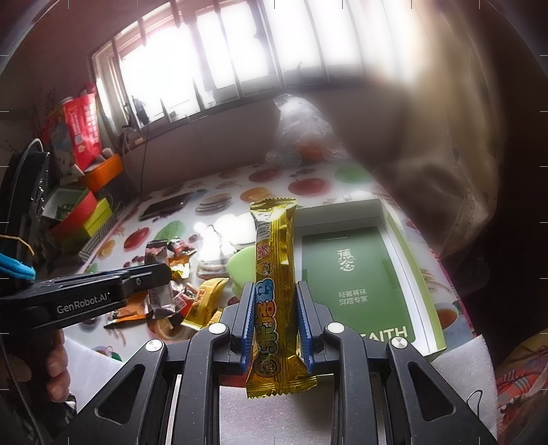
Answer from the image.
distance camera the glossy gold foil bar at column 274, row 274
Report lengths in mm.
112 millimeters
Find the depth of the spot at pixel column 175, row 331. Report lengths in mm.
231 millimeters
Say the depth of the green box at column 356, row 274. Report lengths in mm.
240 millimeters
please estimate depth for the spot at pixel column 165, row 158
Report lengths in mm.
667 millimeters
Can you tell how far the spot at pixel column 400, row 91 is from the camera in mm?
498 millimeters
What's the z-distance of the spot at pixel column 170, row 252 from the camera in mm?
372 millimeters
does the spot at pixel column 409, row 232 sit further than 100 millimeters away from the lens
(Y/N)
Y
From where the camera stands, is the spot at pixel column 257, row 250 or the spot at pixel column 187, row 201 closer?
the spot at pixel column 257, row 250
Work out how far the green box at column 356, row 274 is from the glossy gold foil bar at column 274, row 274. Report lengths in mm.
165 millimeters
